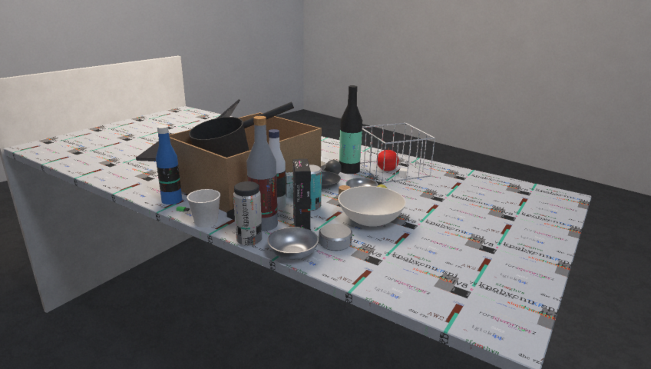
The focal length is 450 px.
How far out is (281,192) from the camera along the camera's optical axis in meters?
1.306

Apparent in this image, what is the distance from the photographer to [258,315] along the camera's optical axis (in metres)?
2.080

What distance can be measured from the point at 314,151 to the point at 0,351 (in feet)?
5.110

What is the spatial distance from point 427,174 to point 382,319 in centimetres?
82.2

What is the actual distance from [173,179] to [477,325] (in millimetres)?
906

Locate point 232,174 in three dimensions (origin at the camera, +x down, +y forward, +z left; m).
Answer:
(-0.027, 1.252, 0.259)

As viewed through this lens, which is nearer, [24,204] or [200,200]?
[200,200]

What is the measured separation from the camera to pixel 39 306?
210.8 centimetres

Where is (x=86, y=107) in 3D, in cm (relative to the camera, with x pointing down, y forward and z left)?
(-34.2, 199.5, 106.0)

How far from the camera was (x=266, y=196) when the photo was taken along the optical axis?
3.824 feet

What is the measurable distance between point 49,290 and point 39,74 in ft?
3.161

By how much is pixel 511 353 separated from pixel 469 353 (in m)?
0.074

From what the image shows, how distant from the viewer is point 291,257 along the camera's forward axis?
1.048 metres

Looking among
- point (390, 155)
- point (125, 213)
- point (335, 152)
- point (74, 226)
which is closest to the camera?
point (390, 155)

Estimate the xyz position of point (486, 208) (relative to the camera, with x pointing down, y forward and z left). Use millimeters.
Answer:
(73, 1356, -485)

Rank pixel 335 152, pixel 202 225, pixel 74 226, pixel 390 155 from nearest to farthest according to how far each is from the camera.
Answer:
pixel 202 225, pixel 390 155, pixel 335 152, pixel 74 226

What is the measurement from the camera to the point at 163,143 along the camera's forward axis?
50.29 inches

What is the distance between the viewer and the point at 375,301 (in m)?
0.941

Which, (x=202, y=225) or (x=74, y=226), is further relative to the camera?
(x=74, y=226)

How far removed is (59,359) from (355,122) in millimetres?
1514

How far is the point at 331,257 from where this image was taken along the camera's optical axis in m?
1.094

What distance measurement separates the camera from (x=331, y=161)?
1.547 m

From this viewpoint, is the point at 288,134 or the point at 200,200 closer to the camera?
the point at 200,200
